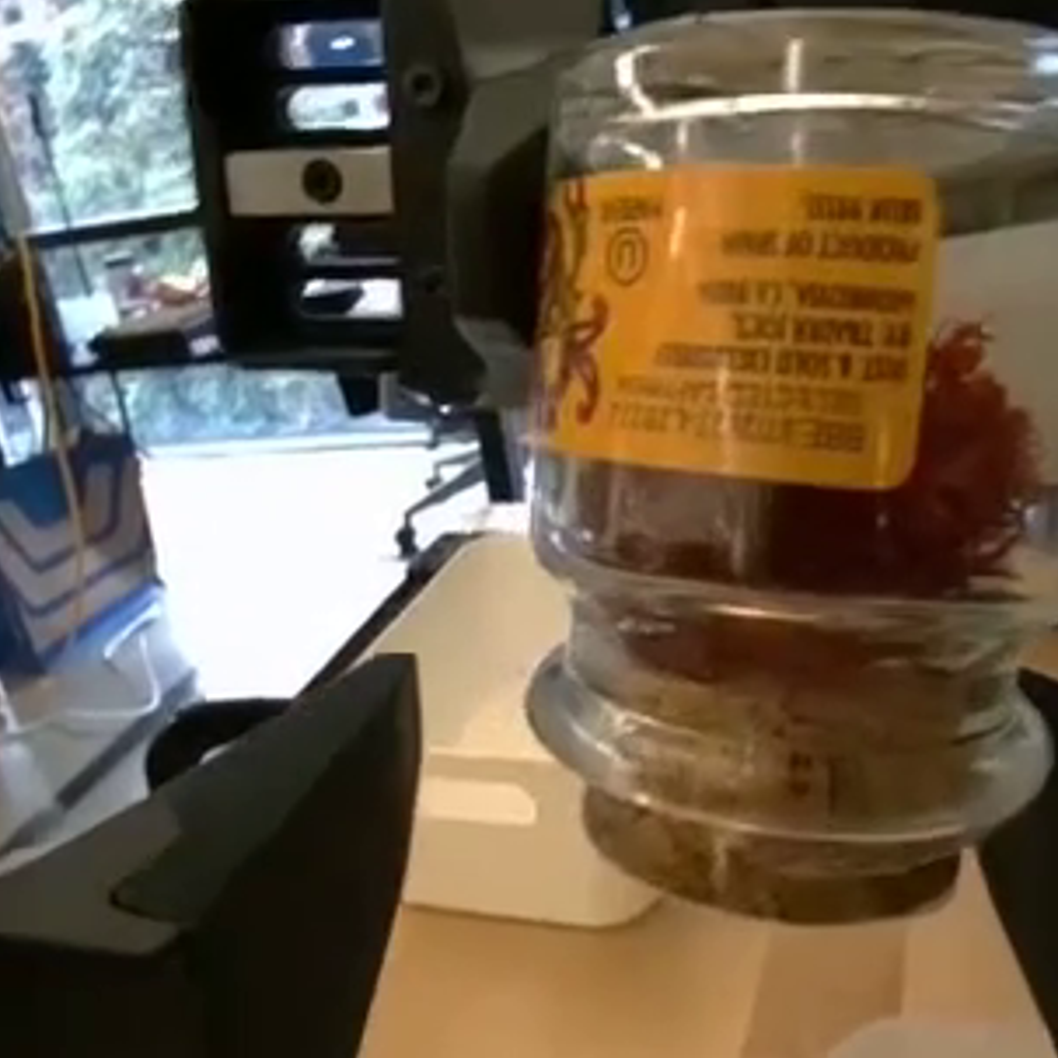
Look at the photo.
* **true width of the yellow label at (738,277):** 2.6 centimeters
